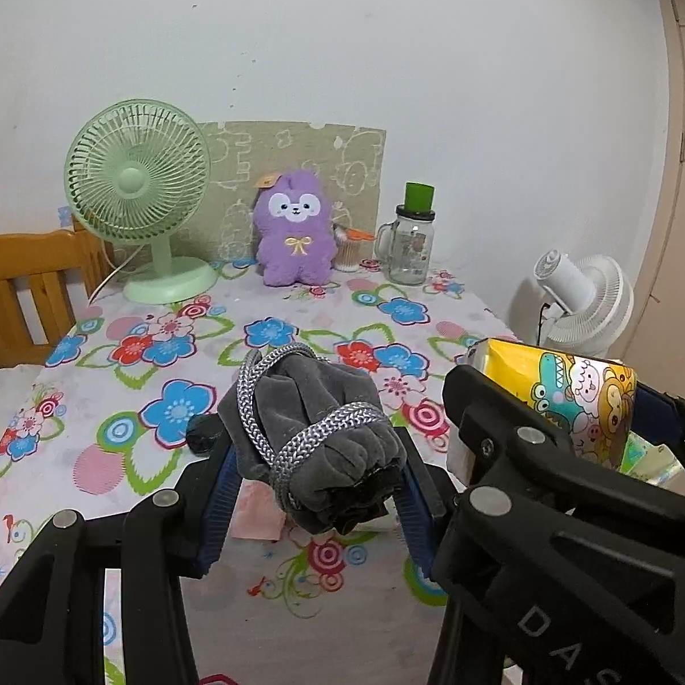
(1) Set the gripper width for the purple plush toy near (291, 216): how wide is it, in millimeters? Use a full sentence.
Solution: The span of the purple plush toy near (291, 216) from edge to edge is 131 mm.
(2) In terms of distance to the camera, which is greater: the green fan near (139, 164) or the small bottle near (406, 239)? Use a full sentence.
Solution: Between the green fan near (139, 164) and the small bottle near (406, 239), the object deeper in the scene is the small bottle.
